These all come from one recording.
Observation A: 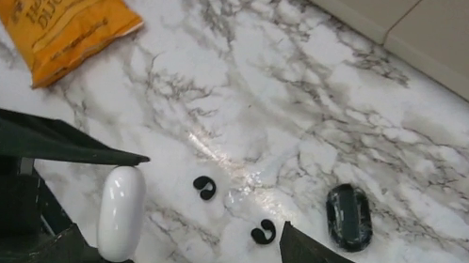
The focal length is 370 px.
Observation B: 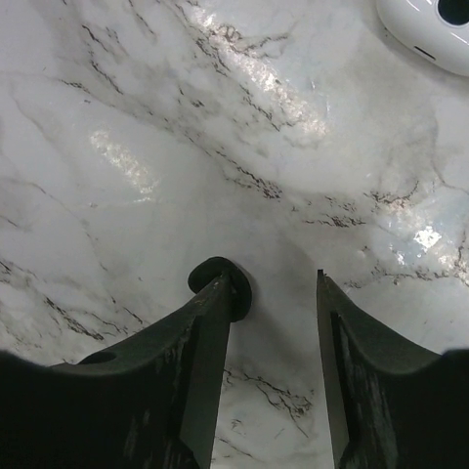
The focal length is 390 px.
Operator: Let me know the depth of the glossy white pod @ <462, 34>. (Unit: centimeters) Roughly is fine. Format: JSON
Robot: {"result_cm": 12}
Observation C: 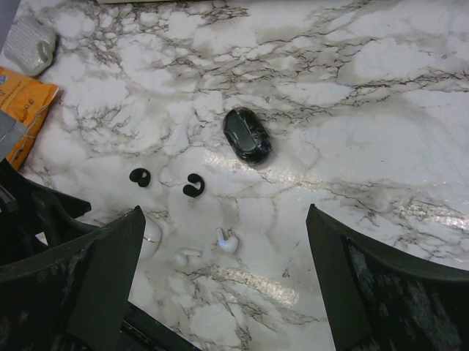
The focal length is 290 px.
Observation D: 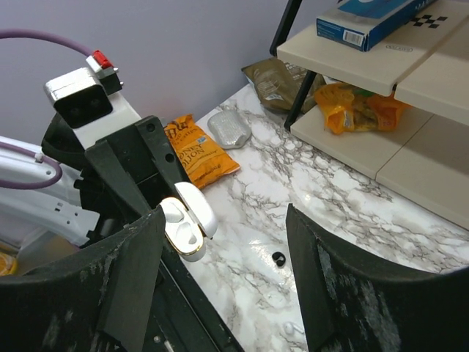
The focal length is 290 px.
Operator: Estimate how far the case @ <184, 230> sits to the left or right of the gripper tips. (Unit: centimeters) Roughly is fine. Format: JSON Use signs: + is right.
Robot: {"right_cm": -3}
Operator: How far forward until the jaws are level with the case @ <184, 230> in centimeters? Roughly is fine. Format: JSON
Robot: {"result_cm": 3}
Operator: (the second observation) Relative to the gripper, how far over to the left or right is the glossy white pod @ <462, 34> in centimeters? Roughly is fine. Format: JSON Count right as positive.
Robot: {"right_cm": 6}
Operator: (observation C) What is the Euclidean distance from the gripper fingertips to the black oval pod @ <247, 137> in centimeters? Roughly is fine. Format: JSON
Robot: {"result_cm": 15}
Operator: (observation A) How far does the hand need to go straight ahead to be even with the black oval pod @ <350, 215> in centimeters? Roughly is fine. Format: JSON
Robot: {"result_cm": 12}
